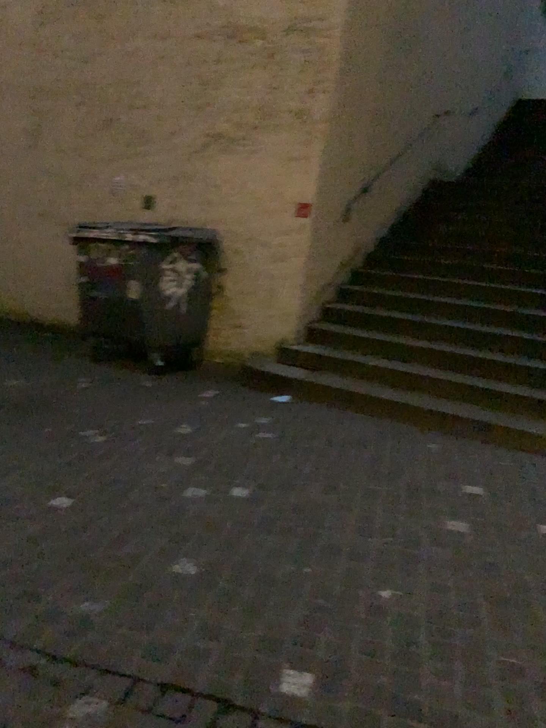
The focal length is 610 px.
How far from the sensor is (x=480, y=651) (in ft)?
6.90

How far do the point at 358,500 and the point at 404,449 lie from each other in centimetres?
87

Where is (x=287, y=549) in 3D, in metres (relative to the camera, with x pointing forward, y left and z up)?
(2.68, -0.07, -0.85)

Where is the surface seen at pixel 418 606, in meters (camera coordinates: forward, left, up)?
(2.34, -0.56, -0.96)

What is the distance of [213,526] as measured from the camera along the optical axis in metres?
2.84

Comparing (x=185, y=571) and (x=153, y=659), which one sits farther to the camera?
(x=185, y=571)

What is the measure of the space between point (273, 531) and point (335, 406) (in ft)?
6.47

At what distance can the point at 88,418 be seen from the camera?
162 inches

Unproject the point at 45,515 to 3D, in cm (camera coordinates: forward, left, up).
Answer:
(282, 105, -74)

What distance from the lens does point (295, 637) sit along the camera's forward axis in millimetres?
2123

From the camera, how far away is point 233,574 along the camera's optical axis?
8.08ft

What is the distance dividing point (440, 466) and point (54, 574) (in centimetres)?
230

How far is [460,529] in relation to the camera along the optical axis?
9.64ft

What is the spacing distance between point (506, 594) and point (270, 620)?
0.98 meters

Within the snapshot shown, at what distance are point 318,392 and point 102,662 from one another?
10.2 ft

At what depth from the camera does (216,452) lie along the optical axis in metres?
3.72

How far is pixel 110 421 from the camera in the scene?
13.4ft

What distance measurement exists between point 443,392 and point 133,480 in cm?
254

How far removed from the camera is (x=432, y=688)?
1.93 meters
